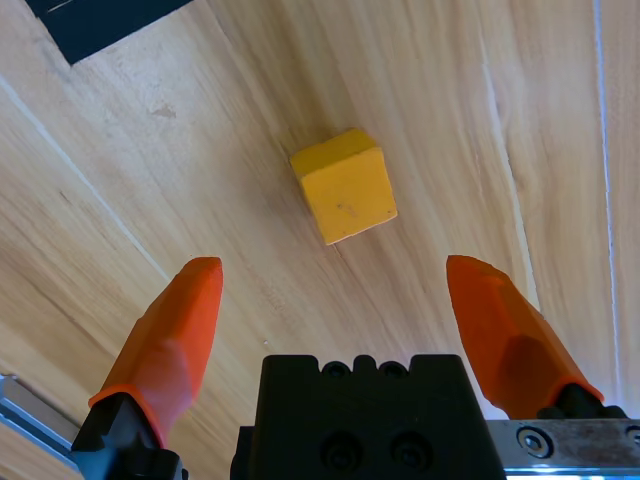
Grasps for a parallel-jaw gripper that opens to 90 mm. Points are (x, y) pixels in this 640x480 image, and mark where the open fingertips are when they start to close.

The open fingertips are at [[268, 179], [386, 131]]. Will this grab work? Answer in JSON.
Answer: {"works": true}

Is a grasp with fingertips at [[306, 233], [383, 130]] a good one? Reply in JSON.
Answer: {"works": true}

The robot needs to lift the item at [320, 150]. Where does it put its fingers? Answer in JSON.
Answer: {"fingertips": [[282, 201], [389, 158]]}

